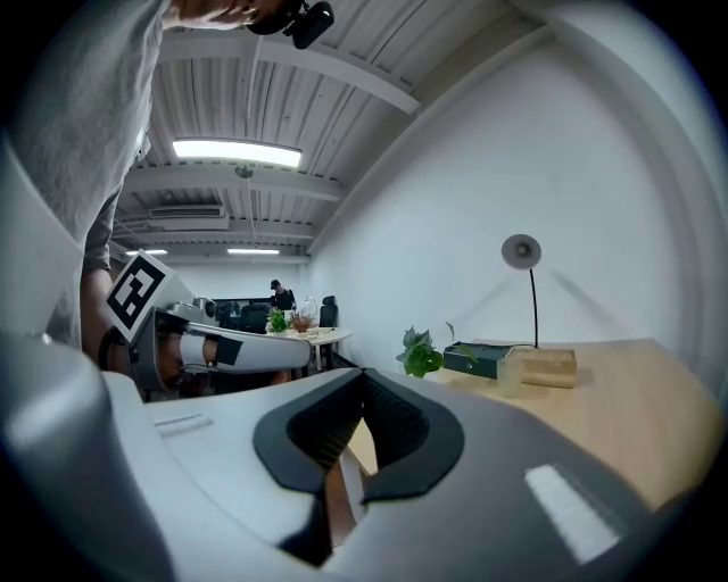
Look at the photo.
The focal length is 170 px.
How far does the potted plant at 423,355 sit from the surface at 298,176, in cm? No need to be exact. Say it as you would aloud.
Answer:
Two hundred sixty-two centimetres
